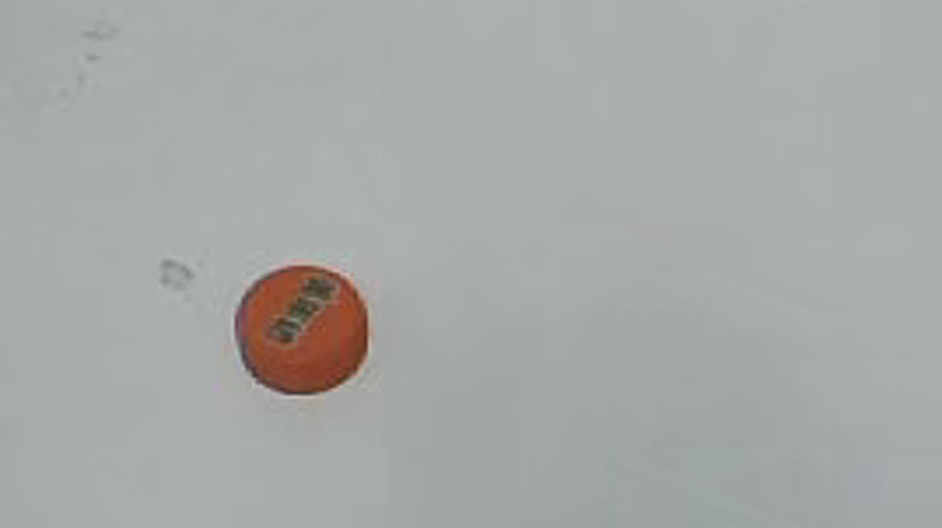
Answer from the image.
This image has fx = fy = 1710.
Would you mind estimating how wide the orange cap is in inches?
1.1 inches

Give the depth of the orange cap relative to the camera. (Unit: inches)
15.0 inches

